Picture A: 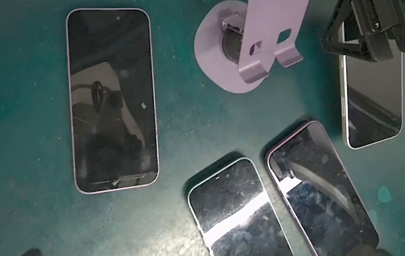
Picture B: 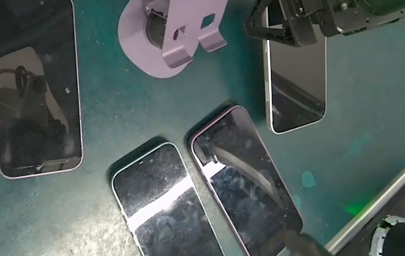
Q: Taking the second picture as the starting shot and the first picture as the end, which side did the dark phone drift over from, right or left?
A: left
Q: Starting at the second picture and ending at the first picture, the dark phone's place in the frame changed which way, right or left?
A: right
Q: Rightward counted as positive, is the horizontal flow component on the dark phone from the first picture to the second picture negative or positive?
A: negative
